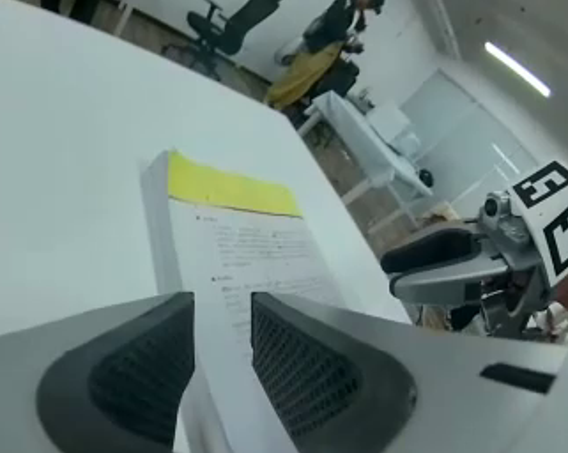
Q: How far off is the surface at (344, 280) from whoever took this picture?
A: Its depth is about 34.8 cm.
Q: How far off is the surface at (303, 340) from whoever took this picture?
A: Its depth is about 9.6 cm.
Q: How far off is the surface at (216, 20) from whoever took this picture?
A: Its depth is about 235.7 cm.
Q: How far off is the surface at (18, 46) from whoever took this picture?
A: Its depth is about 14.1 cm.
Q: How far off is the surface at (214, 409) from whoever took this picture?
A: Its depth is about 14.4 cm.
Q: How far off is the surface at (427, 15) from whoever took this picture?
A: Its depth is about 366.9 cm.
